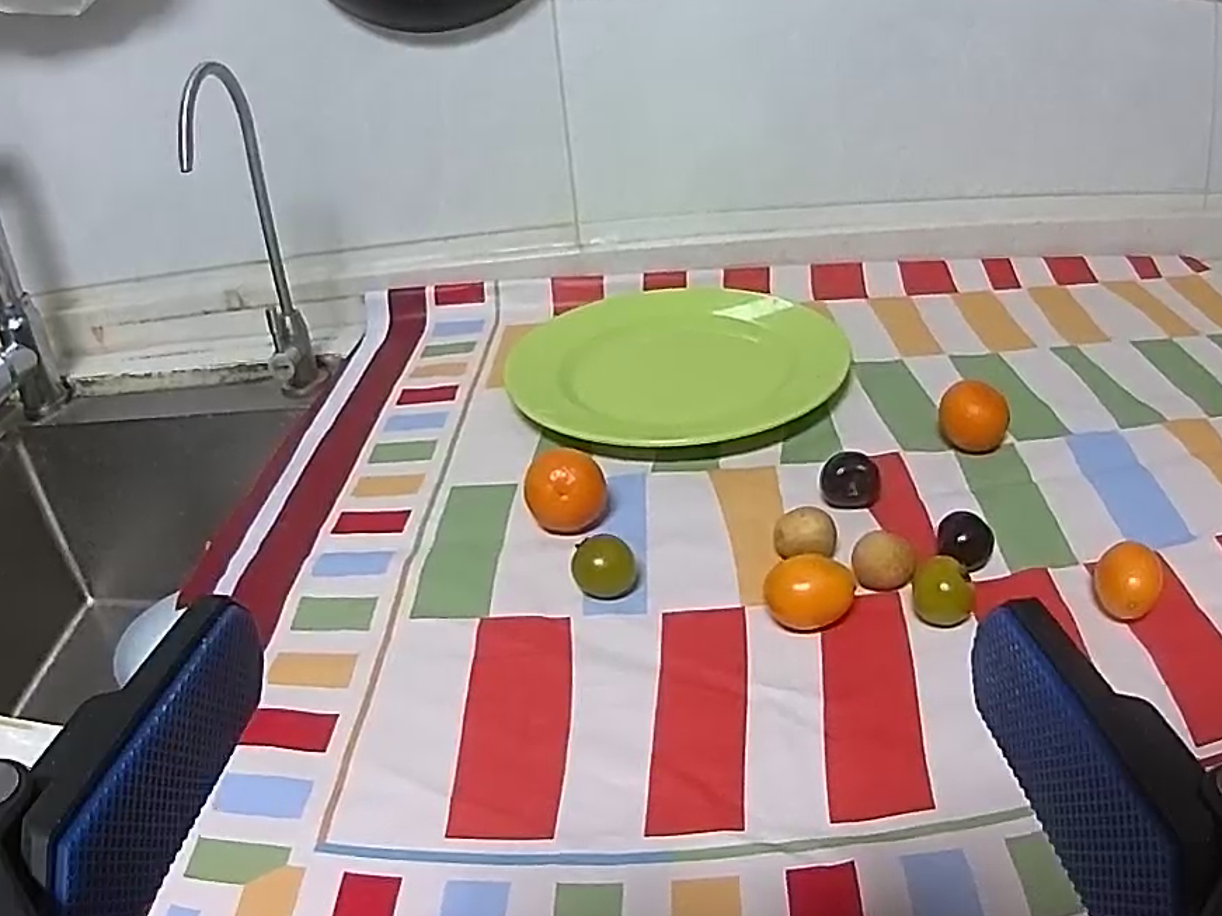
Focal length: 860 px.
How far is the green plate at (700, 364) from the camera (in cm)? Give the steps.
Physical span ≈ 21.7 cm
Opposite edges: (506, 383), (850, 352)
Apparent span = sqrt((850 - 506)^2 + (383 - 352)^2) = 345 px
Distance = focal length * physical span / apparent span = 860 * 21.7 / 345 = 54.1 cm
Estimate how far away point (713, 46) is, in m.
0.623
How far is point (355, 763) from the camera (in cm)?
29.2
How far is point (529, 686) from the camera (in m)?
0.327
